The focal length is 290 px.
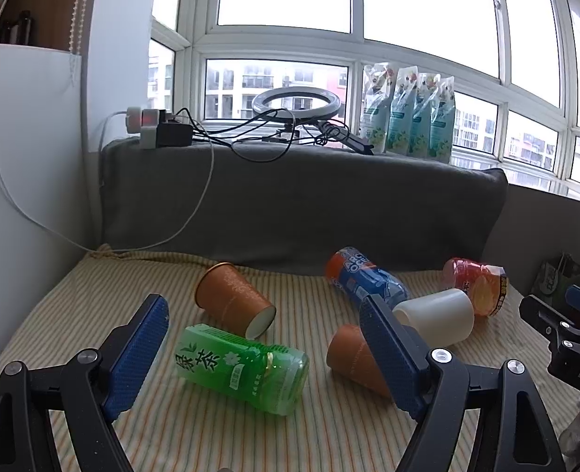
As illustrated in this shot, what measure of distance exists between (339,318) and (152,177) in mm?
376

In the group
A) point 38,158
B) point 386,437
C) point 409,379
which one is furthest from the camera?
point 38,158

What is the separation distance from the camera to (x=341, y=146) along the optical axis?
53.1 centimetres

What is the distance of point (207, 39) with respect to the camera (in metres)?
0.945

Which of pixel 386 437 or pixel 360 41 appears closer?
pixel 386 437

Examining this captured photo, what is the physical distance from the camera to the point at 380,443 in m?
0.201

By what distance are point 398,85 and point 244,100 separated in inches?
29.52

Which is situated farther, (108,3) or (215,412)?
(108,3)

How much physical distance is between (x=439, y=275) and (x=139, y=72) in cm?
82.2

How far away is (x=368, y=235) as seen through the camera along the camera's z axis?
50.6 cm

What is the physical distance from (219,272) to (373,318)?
0.845ft

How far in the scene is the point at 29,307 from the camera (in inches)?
11.49

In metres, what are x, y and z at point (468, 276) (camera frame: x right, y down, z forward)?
(0.249, 0.059, 0.341)

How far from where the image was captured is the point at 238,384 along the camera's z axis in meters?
0.216

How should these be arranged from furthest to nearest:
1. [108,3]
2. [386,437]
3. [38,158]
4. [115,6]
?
1. [115,6]
2. [108,3]
3. [38,158]
4. [386,437]

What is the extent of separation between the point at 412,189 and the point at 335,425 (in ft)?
1.331

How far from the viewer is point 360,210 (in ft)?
1.605

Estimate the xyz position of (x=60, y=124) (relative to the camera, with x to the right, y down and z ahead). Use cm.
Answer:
(-38.6, -18.6, 34.4)

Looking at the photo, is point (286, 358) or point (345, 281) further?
point (345, 281)

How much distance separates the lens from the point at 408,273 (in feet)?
1.588

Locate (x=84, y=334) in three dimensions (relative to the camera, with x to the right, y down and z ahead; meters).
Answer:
(-0.247, 0.126, 0.272)

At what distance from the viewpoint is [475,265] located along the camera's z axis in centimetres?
35.2

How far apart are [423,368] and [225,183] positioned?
16.76 inches
